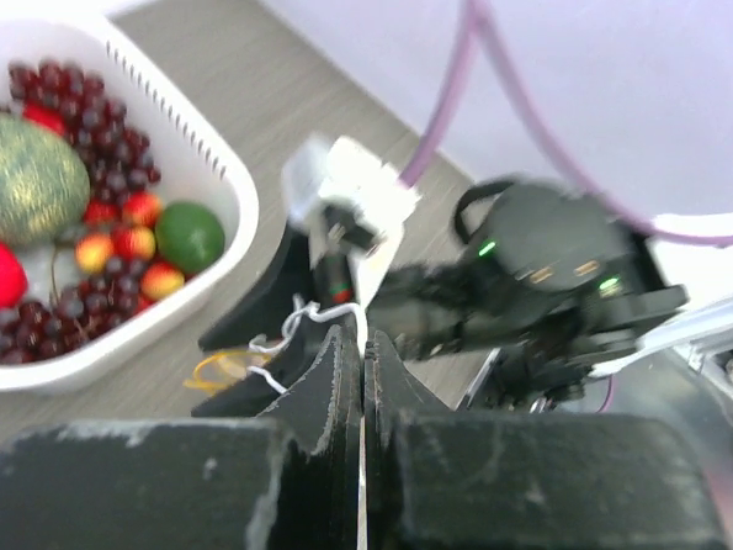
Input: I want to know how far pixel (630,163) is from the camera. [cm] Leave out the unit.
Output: 66.2
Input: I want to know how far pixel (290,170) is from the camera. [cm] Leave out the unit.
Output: 22.9
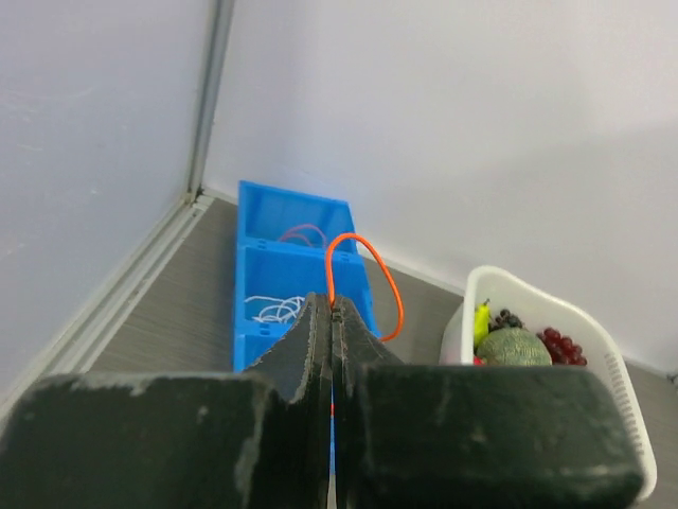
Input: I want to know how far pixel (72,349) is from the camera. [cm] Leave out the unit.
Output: 54.8
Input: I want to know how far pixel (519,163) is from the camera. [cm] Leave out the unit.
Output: 73.0
